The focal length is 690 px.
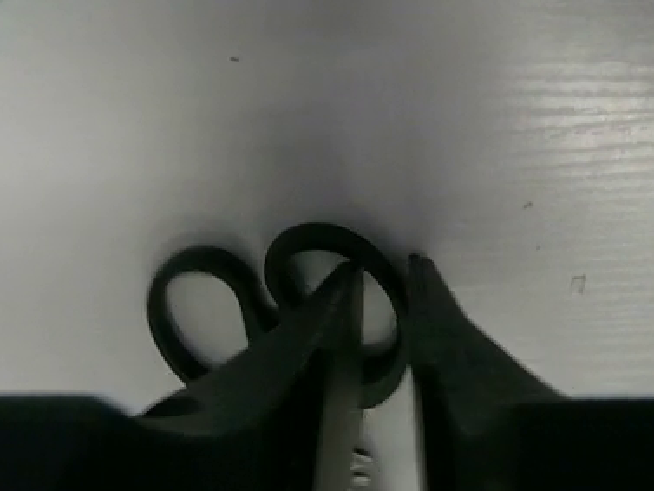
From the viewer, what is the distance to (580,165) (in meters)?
0.128

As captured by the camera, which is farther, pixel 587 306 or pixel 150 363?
pixel 150 363

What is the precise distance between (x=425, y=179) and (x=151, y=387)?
92 millimetres

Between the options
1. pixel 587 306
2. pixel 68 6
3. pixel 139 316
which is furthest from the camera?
pixel 139 316

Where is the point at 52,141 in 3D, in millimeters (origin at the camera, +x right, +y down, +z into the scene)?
(-55, -21, 143)

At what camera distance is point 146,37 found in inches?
4.99

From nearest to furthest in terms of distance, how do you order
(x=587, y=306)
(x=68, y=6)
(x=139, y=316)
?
(x=68, y=6), (x=587, y=306), (x=139, y=316)

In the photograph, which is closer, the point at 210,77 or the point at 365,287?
the point at 210,77

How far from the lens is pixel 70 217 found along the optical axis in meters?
0.154

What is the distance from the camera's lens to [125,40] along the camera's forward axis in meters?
0.128

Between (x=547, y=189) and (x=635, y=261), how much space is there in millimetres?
26

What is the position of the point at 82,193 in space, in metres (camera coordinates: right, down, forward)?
(-0.051, -0.011, 0.149)

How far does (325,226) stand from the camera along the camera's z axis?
0.471ft

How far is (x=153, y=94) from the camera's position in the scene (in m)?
0.133

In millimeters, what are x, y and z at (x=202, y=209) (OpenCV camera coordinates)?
(-26, -8, 147)

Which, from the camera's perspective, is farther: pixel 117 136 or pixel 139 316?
pixel 139 316

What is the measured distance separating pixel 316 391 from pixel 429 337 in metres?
0.021

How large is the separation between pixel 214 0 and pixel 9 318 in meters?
0.098

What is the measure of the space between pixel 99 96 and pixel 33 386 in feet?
0.290

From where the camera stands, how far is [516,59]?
117 millimetres

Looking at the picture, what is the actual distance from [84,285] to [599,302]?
0.380 feet

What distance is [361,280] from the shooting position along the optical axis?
0.145 m

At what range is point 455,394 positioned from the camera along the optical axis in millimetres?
78
